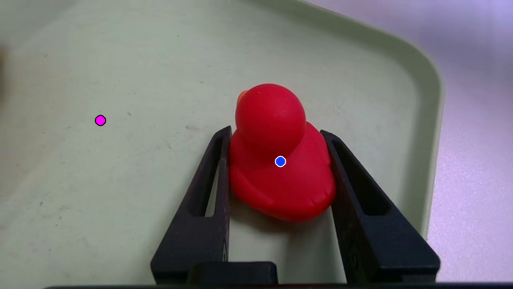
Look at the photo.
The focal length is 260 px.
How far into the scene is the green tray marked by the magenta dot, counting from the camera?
Looks like 12.8 centimeters.
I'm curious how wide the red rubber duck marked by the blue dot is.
About 4.5 centimeters across.
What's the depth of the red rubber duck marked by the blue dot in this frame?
10.5 centimeters, roughly.
